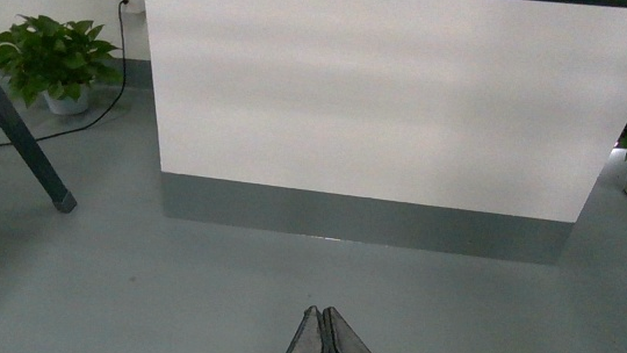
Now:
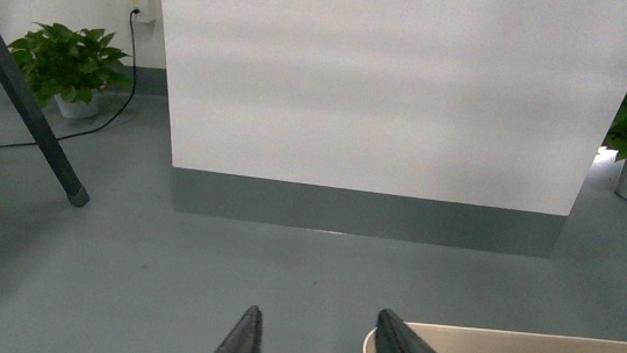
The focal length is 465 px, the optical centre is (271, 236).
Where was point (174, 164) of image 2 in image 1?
[163, 168]
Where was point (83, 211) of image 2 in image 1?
[69, 218]
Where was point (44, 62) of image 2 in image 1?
[30, 57]
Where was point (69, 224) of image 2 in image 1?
[54, 232]
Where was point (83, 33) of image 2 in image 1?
[69, 25]
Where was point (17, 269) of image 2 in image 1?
[0, 284]
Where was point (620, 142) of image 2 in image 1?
out of view
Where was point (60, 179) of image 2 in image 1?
[45, 186]
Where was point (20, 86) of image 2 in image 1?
out of view
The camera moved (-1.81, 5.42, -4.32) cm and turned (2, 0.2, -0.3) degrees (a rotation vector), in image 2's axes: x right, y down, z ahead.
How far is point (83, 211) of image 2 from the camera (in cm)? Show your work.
Match in image 1: (69, 218)
Lens distortion: small
Corrected for the turn = (69, 218) rotated by (-2, -0.2, 0.3) degrees = (67, 233)
Shift in y = 233 - 211 = 22 px
Pixels from centre = 233 - 236 = -3 px
Depth = (focal length * move down - pixels from centre * move ahead) / shift = (465 * 5.42 - (-3) * (-4.32)) / 22 = (2520.3 - 12.96) / 22 = 2507.34 / 22 = 114.0 cm
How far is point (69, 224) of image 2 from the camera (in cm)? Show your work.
Match in image 1: (54, 232)
Lens distortion: small
Corrected for the turn = (54, 232) rotated by (-2, -0.2, 0.3) degrees = (52, 247)
Shift in y = 247 - 224 = 23 px
Pixels from centre = 247 - 236 = 11 px
Depth = (focal length * move down - pixels from centre * move ahead) / shift = (465 * 5.42 - 11 * (-4.32)) / 23 = (2520.3 - (-47.52)) / 23 = 2567.82 / 23 = 111.6 cm
